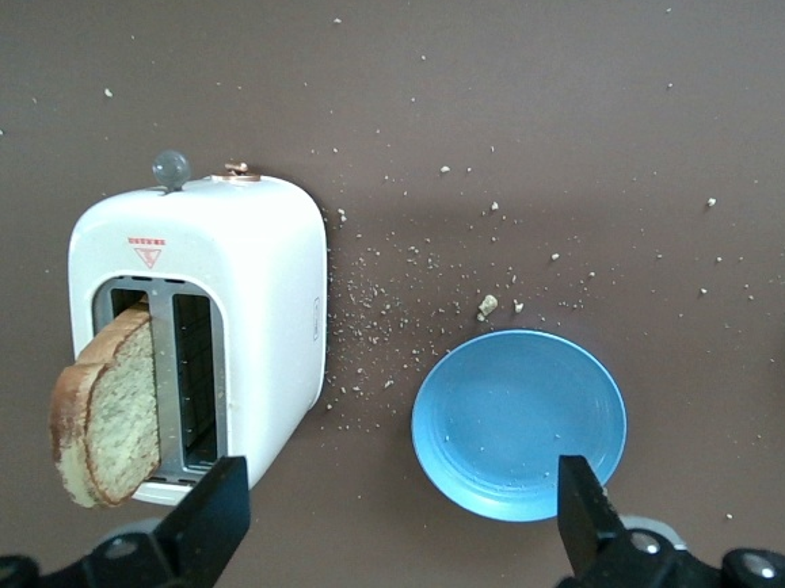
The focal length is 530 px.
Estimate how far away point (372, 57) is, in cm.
44.2
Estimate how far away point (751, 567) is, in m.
0.09
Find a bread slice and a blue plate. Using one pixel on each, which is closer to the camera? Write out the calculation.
Bread slice: at (103, 399), depth ≈ 29.5 cm
Blue plate: at (517, 399), depth ≈ 50.0 cm
Compare the depths: 29.5 < 50.0
Closer to the camera: bread slice
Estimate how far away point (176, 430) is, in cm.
35.7
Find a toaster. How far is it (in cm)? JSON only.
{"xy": [221, 249], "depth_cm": 32.1}
